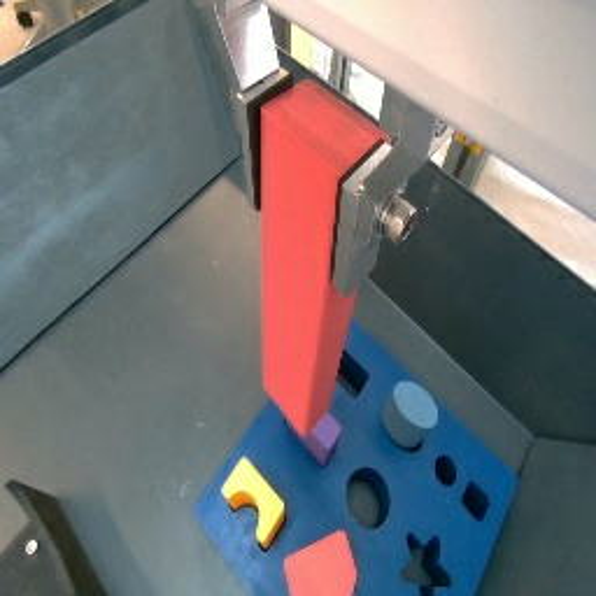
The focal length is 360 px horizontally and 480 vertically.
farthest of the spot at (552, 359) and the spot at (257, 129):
spot at (552, 359)
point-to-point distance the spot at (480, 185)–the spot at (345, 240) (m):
0.41
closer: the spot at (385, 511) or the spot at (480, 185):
spot at (385, 511)
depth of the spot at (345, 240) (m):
0.12
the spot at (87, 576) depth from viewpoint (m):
0.35
